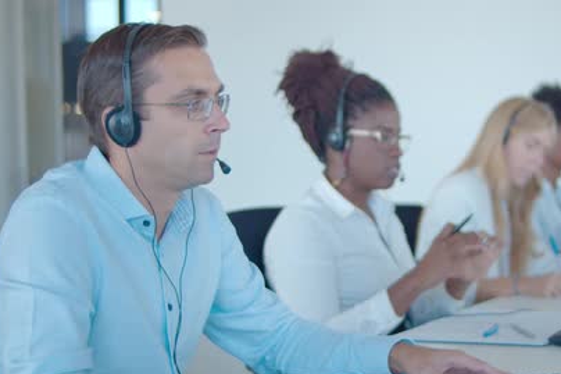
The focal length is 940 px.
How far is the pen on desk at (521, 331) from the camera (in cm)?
177.4
